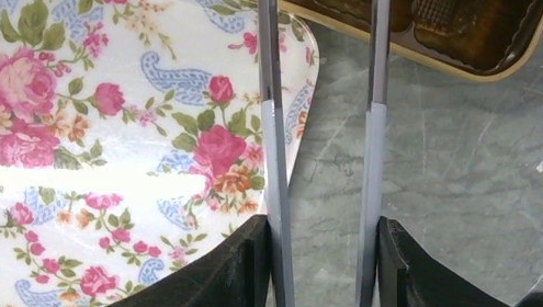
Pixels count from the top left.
1. What's the distance to the surface at (167, 287) from the camera position, in millimetres?
approx. 93 mm
2. What's the distance to the surface at (282, 236) from the camera position, in millimetres?
approx. 144 mm
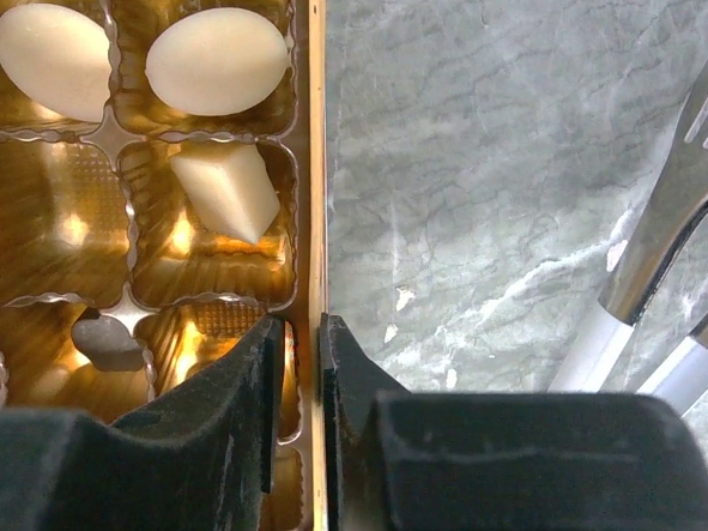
3. What's the distance to the surface at (215, 338) from the camera position, in millimetres?
approx. 168 mm
4. What's the distance to the surface at (363, 96) from the camera position, in millimetres?
approx. 169 mm
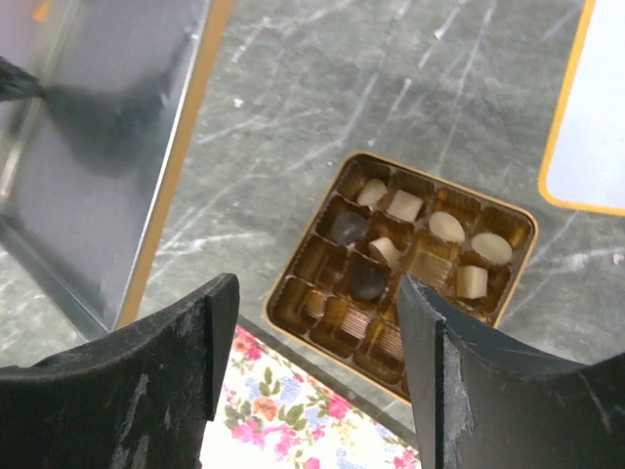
5. What's the distance to the surface at (18, 68) from the camera position, in millimetres?
approx. 278 mm
6. What's the distance to the surface at (570, 31) from the camera position, in millimetres?
approx. 437 mm
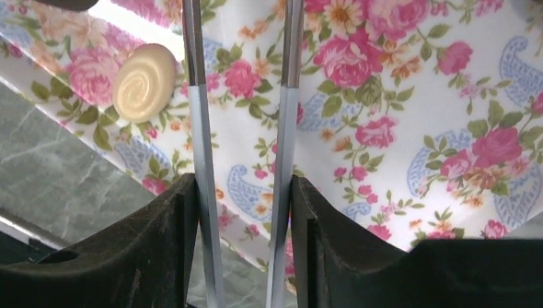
7. What's the distance to the surface at (495, 164) from the camera position, in millimetres?
approx. 213 mm
8. What's the distance to the surface at (317, 196) from the camera position, in millimetres?
approx. 118 mm
